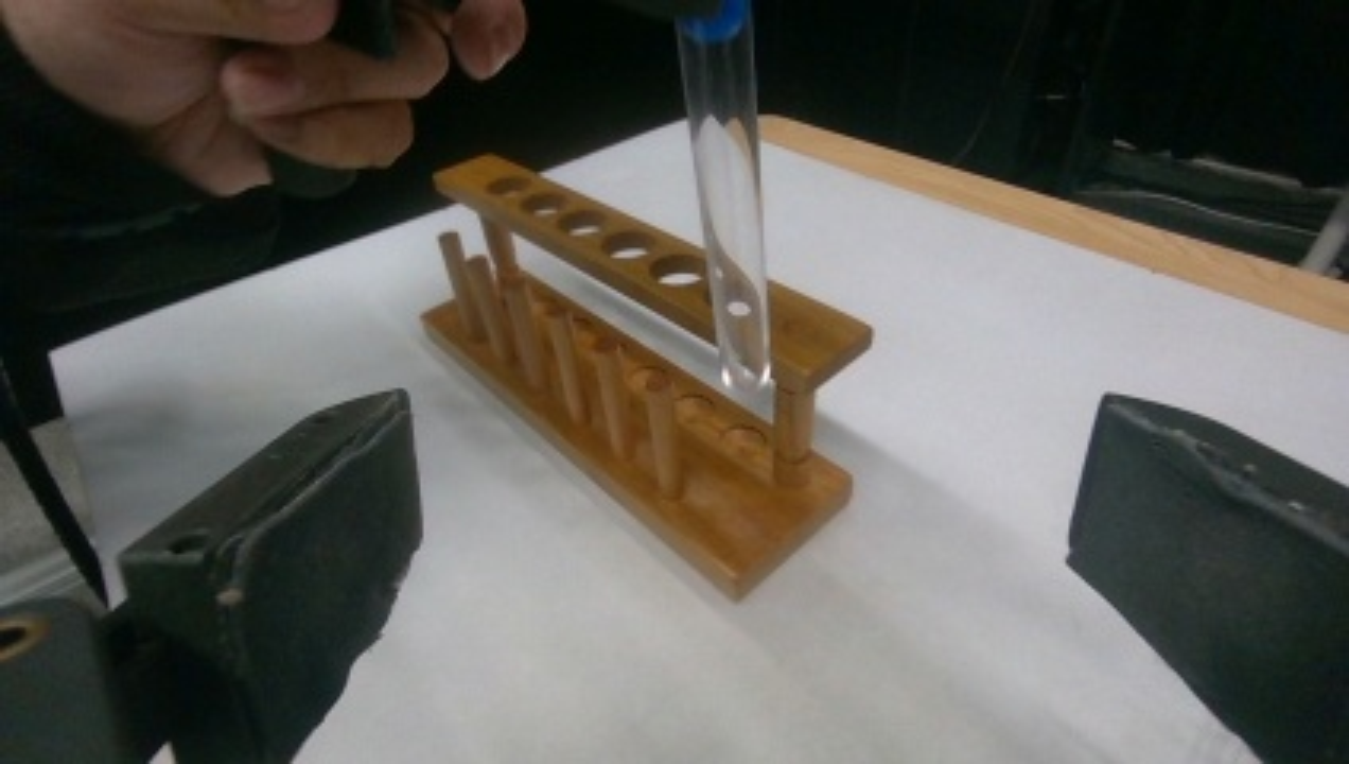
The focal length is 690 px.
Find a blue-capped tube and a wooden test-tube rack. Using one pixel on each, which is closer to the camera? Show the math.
Blue-capped tube: at (717, 97), depth ≈ 13.0 cm
Wooden test-tube rack: at (717, 475), depth ≈ 27.5 cm
Comparison: 13.0 < 27.5
Closer: blue-capped tube
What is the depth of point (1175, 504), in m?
0.072
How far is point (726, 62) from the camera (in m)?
0.127
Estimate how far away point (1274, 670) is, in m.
0.063
